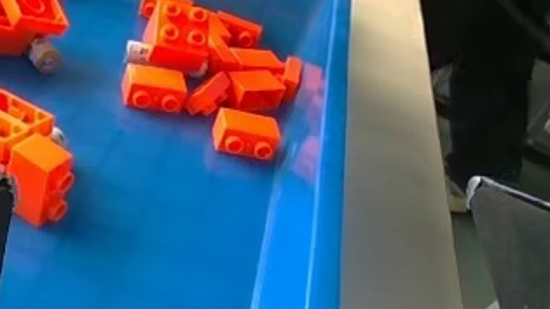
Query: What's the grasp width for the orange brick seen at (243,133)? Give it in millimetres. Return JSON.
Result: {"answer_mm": 22}
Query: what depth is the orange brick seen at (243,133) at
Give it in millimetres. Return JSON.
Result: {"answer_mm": 345}
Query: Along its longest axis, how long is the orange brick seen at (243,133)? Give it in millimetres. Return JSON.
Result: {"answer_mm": 34}
